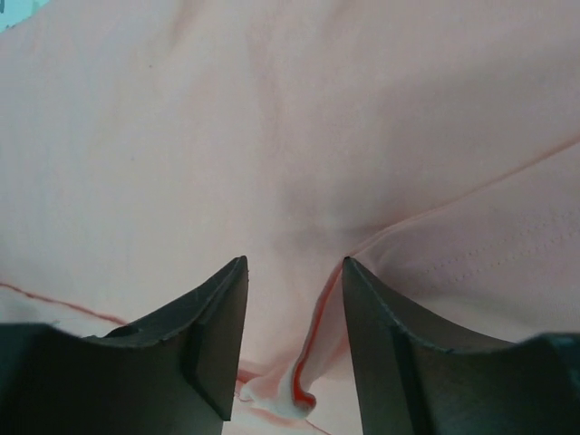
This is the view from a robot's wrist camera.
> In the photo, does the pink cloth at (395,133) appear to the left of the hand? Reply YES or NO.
NO.
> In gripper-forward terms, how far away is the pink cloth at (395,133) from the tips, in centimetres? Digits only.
4.1
